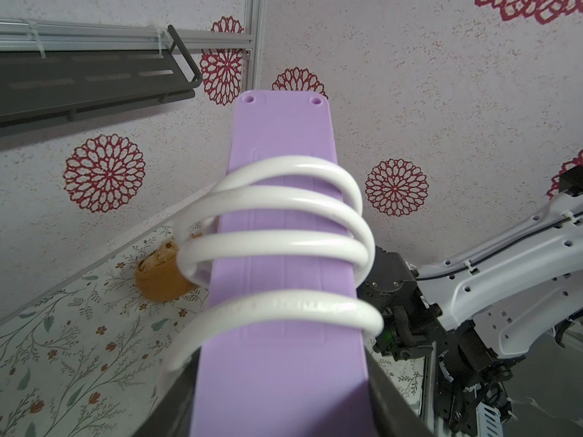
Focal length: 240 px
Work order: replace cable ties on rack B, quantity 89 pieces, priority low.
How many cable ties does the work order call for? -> The work order calls for 89 pieces.
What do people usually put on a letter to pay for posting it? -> A postage stamp
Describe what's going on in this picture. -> A long lavender object with a white coil around it fills the middle of the view, above a surface with a leafy floral print, with a white and black robot arm to the right and a patterned wall behind.
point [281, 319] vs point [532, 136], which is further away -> Point [532, 136].
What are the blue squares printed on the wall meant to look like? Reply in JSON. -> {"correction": "The printed shapes on the wall are red and round, not blue squares.", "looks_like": "lacy flowers or doilies"}
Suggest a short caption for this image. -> White coil around a lavender bar
